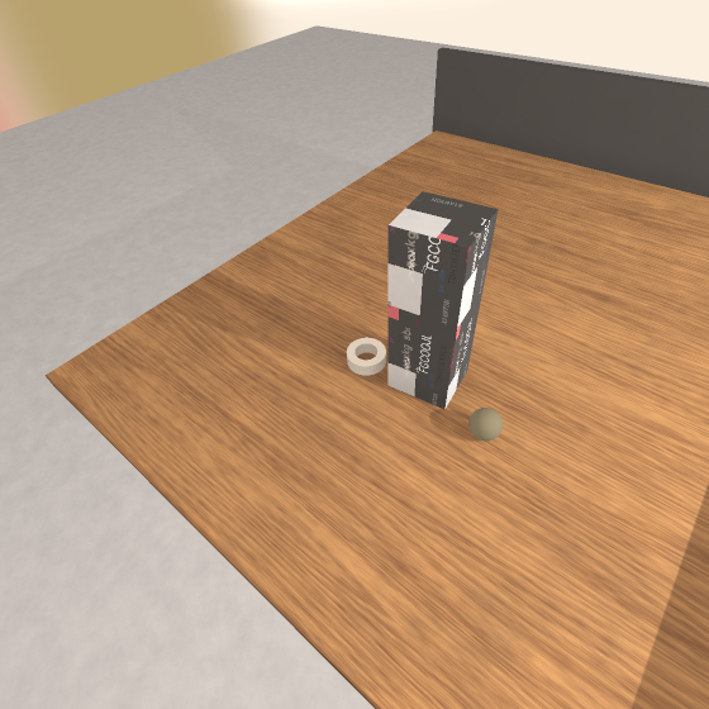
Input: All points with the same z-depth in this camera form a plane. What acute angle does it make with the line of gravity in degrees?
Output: 47°
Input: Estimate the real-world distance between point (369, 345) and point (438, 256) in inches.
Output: 10 in
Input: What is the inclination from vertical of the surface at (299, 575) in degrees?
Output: 90°
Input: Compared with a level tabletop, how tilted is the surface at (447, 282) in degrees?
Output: 90°
